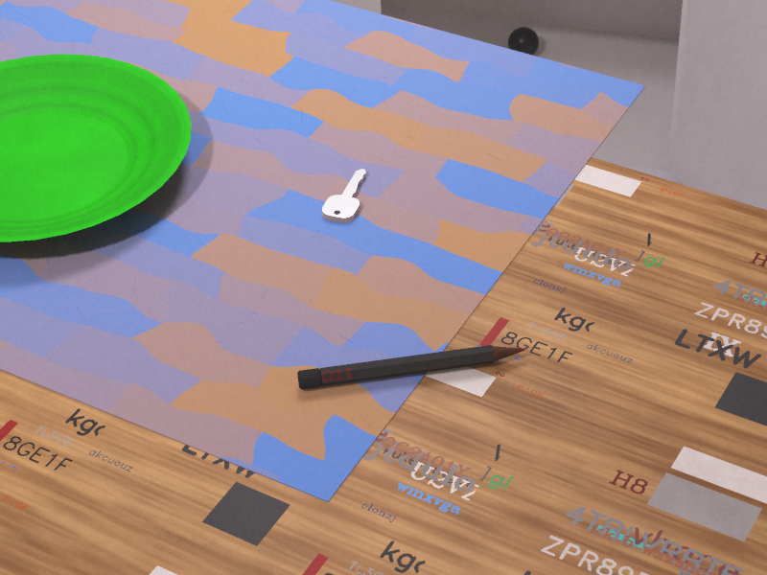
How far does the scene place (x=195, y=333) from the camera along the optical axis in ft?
3.068

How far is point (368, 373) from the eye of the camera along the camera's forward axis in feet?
2.940

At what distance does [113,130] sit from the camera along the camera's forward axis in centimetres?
107.4

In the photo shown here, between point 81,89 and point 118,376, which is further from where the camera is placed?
point 81,89

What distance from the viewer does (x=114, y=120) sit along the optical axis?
1.079 metres

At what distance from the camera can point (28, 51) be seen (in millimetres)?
1153

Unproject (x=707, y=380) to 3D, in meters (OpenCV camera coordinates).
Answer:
(0.169, 0.049, 0.893)

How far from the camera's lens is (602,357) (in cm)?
90.9

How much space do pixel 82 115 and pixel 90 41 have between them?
92mm

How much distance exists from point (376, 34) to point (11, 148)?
258mm

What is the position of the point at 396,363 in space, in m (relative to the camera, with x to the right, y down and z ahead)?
(0.007, 0.040, 0.897)

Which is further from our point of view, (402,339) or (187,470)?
(402,339)

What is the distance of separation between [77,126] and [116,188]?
0.249 feet

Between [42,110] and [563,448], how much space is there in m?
0.432

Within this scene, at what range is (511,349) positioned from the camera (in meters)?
0.906

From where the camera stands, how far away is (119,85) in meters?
1.092

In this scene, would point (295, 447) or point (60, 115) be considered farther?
point (60, 115)
